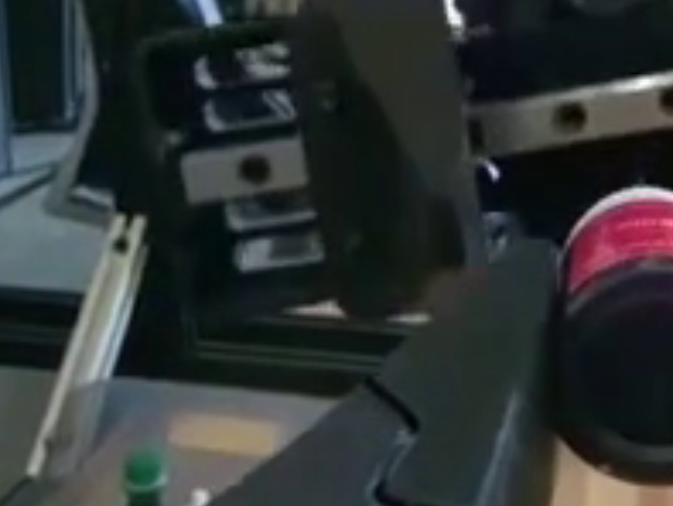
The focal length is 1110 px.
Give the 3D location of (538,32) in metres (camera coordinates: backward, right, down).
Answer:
(-0.205, 0.038, -0.041)

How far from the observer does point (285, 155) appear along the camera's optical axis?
0.719ft

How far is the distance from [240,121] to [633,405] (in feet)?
0.489

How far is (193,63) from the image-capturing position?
22.5 cm

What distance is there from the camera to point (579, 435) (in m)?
0.089

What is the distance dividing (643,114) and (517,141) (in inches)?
0.95

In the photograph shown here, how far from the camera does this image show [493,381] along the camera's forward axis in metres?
0.076

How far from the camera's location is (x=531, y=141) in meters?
0.204

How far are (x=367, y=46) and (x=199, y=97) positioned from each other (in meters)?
0.049

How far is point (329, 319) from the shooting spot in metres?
0.776

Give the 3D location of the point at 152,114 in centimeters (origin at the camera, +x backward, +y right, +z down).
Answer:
(-22.6, -3.5, -2.7)

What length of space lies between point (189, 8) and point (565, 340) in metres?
0.588

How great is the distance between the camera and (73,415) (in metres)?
0.584

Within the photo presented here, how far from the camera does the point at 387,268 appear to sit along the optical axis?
198mm

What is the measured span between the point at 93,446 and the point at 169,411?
4.0 centimetres

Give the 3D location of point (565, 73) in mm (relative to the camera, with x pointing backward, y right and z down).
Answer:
(-204, 43, -33)

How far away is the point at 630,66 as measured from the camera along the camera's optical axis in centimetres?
20.1
